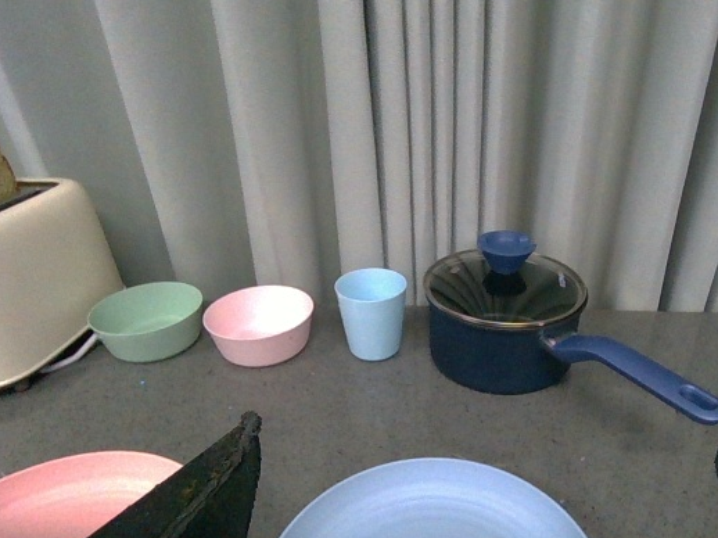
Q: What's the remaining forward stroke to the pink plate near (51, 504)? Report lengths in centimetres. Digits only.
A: 20.9
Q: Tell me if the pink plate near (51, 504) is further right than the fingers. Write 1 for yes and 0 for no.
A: 0
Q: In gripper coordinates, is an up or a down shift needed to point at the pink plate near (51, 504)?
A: down
